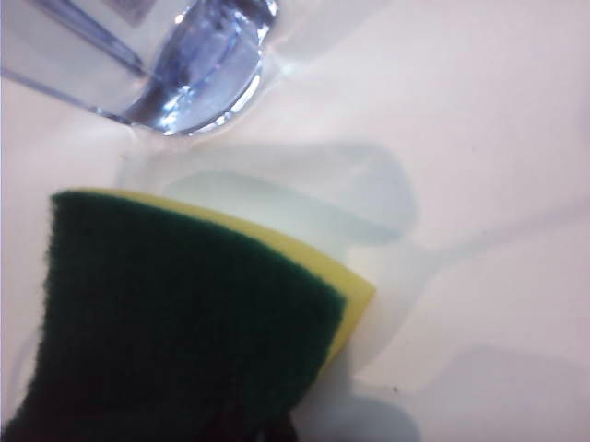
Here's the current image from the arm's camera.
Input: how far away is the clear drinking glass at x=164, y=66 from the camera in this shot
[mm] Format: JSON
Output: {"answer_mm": 93}
